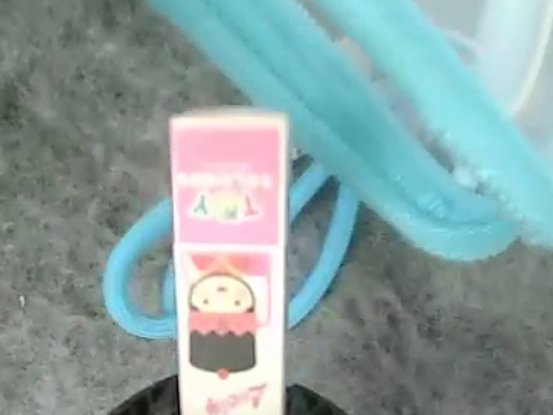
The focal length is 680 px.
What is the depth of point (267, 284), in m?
0.113
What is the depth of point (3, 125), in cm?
17.3
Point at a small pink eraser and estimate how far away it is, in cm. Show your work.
Position in the image: (229, 153)
Endpoints: (177, 302), (285, 302)
Size in the image = 285 − 177 = 108 px
True size ≈ 1.8 cm
Depth = focal length × true size / size in the image = 680 × 1.8 / 108 = 11.3 cm
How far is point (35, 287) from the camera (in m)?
0.179
